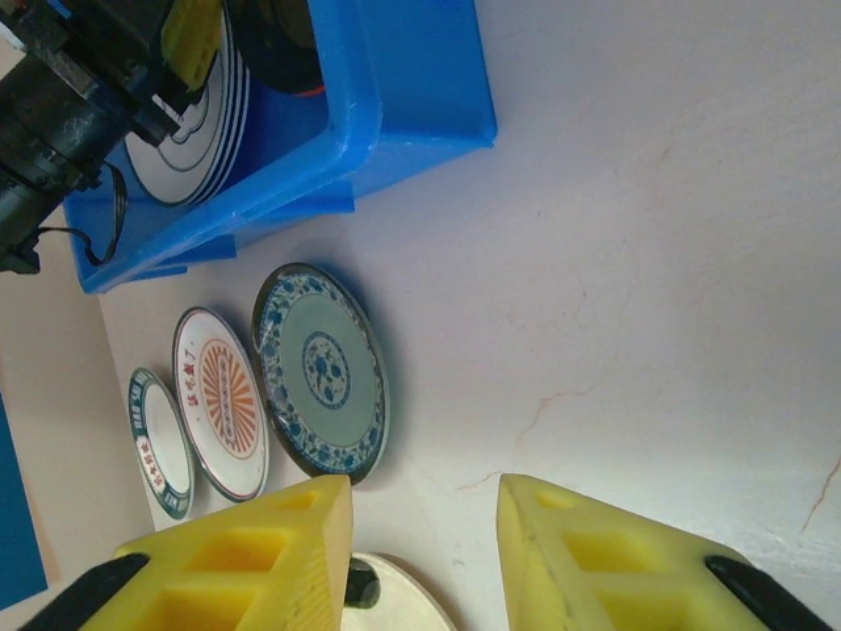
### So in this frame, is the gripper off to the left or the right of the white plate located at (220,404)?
Right.

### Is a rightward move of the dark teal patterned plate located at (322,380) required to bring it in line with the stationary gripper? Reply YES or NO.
YES.

